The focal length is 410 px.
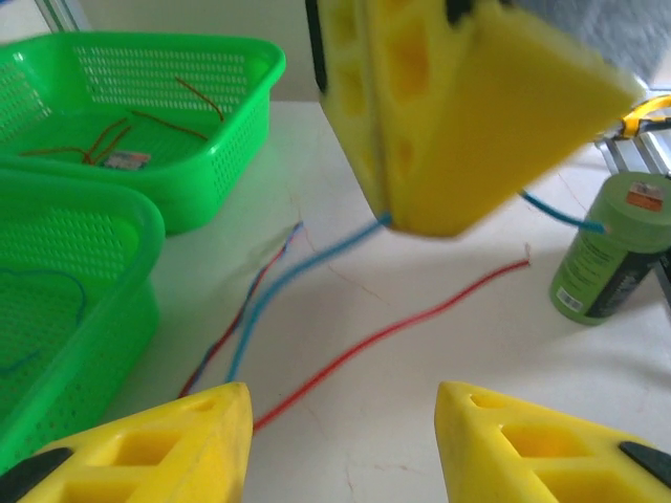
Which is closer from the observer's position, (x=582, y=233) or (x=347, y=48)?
(x=347, y=48)

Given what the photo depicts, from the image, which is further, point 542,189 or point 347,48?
point 542,189

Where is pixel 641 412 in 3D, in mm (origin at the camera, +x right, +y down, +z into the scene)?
(197, 105, 264)

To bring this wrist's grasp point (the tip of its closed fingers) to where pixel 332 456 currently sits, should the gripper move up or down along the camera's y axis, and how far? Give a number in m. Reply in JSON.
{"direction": "down", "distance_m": 0.094}

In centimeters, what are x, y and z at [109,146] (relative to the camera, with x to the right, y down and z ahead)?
(-28.0, -12.9, 50.6)

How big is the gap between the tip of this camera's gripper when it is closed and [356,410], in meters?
0.197

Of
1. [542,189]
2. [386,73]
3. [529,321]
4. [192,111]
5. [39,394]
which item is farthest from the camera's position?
[192,111]

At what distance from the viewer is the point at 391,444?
26.0 centimetres

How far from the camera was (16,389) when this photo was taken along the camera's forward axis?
11.66 inches

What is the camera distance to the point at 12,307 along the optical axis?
0.347 m

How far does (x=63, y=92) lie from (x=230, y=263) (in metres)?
0.400

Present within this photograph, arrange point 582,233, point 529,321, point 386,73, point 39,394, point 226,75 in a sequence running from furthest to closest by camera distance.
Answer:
1. point 226,75
2. point 529,321
3. point 582,233
4. point 39,394
5. point 386,73

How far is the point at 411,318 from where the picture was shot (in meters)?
0.323

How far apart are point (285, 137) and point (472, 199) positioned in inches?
18.30

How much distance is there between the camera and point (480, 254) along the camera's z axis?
36.3 cm

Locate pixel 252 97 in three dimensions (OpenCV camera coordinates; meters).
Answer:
(-0.077, -0.141, 0.379)

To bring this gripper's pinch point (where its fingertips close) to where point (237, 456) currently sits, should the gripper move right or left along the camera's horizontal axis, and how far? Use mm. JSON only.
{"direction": "left", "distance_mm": 22}

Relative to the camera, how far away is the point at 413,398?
0.279m

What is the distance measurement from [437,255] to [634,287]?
145 millimetres

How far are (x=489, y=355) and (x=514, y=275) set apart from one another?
8.2 centimetres

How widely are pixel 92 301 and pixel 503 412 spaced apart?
0.361 meters

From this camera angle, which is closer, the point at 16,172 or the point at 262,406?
the point at 262,406

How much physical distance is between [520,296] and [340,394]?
0.541ft

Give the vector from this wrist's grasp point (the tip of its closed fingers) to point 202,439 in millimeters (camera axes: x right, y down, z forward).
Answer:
(-24, -4, -26)

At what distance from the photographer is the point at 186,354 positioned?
31.2 cm

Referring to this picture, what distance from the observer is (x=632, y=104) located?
0.060 metres

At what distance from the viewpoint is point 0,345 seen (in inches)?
12.67
